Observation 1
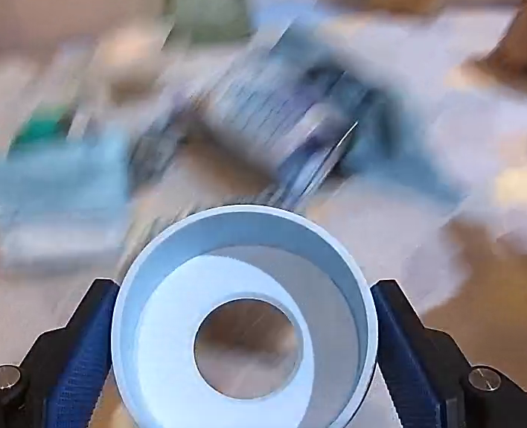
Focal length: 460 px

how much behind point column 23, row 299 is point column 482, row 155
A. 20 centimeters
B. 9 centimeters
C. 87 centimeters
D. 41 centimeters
B.
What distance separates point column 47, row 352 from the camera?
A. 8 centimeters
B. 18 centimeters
A.
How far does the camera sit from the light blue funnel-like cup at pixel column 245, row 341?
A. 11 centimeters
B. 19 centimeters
B.
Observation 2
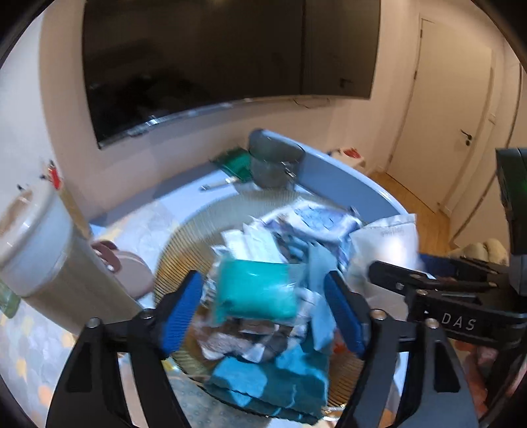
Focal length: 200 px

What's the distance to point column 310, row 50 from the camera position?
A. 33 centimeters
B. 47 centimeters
A.
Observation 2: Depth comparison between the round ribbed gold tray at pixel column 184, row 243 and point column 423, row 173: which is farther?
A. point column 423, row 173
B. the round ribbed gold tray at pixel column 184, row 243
A.
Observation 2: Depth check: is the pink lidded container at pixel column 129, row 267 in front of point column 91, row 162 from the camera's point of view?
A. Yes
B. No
A.
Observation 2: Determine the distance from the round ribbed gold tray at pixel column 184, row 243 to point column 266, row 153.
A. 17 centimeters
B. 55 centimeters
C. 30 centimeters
C.
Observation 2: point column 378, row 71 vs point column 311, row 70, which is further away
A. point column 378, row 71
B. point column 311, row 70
A.
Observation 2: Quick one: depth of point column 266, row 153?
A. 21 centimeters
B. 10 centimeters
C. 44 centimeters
C.
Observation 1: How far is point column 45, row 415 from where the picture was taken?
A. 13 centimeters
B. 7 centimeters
B.
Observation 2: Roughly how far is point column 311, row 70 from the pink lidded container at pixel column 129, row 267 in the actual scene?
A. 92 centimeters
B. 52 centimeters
B.
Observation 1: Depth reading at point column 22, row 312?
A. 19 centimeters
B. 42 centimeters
A.
